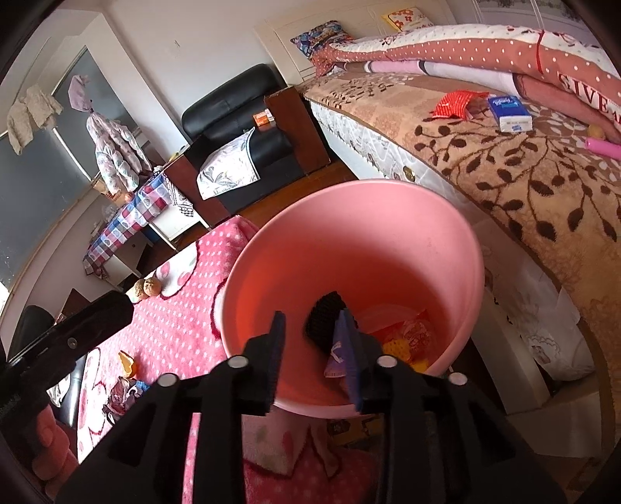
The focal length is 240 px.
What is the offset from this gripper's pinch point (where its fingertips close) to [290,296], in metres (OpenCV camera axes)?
(-0.027, 0.014, 0.166)

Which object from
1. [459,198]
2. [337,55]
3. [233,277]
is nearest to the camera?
[233,277]

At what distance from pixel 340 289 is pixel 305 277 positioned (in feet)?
0.217

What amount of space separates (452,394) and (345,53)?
1.334 meters

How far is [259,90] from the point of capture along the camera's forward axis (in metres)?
1.409

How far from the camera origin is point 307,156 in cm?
133.4

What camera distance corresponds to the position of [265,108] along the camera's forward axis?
1423mm

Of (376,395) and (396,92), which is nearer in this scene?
(376,395)

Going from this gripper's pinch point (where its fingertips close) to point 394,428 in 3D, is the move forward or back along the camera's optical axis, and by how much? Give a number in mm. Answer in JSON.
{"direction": "back", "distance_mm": 81}

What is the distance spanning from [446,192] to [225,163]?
1.251 m

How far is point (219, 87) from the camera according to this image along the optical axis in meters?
1.427

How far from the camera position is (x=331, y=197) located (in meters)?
0.260

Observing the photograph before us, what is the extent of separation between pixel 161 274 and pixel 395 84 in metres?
0.734

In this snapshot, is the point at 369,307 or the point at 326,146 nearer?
the point at 369,307

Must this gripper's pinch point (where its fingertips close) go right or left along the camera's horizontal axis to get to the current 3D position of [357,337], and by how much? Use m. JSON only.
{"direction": "right", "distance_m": 0.018}

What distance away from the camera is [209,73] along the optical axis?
4.479 ft

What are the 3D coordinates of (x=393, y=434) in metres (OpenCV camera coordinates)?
(0.021, 0.046, 0.047)

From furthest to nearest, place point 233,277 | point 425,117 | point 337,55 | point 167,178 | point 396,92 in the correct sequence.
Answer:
point 167,178 > point 337,55 > point 396,92 > point 425,117 > point 233,277

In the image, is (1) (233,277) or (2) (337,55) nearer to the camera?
(1) (233,277)

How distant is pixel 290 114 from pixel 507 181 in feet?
3.999

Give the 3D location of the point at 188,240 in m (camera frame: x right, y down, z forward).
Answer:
(-0.926, -0.113, 1.629)

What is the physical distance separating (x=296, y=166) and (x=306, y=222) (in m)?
1.200

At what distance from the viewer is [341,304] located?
35.6 cm

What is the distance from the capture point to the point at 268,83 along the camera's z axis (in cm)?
140.0

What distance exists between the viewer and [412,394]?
61 millimetres

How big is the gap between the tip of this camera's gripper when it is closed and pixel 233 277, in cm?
13.1

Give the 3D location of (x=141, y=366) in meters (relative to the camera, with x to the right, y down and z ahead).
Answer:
(-0.254, 0.165, 0.260)
